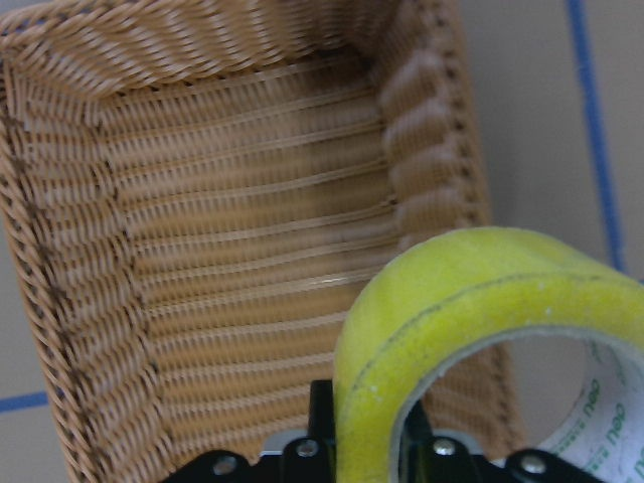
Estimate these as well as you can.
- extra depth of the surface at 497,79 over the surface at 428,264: 13.5 centimeters
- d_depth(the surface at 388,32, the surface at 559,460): 15.2 centimeters
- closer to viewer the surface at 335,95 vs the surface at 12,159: the surface at 12,159
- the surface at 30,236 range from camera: 24.4 centimeters
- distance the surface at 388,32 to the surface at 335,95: 4.9 centimeters
